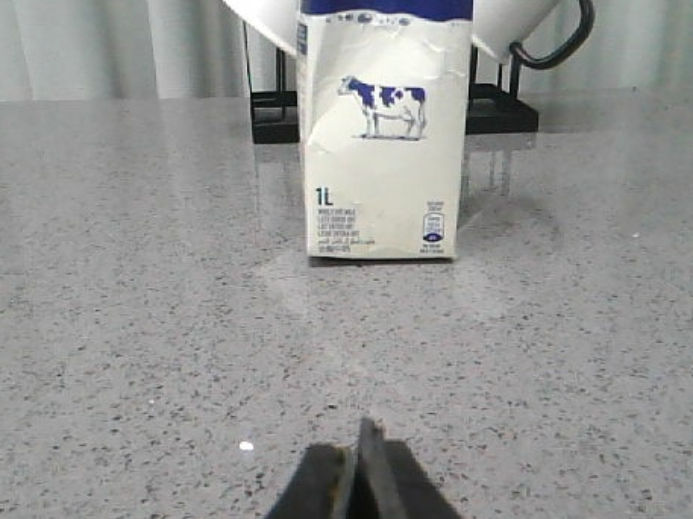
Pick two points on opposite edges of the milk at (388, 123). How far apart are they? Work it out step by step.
Actual size ≈ 7.1 cm
Opposite edges: (301, 123), (463, 123)
Size in pixels = 463 - 301 = 162 px
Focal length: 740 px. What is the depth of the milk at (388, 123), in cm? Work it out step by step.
Distance from the camera = focal length * actual size / size in pixels = 740 * 7.1 / 162 = 32.4 cm
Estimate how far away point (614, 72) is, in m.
0.757
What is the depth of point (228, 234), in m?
0.401
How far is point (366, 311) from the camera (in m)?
0.318
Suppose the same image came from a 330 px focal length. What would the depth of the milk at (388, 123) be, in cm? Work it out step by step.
Distance from the camera = focal length * actual size / size in pixels = 330 * 7.1 / 162 = 14.5 cm
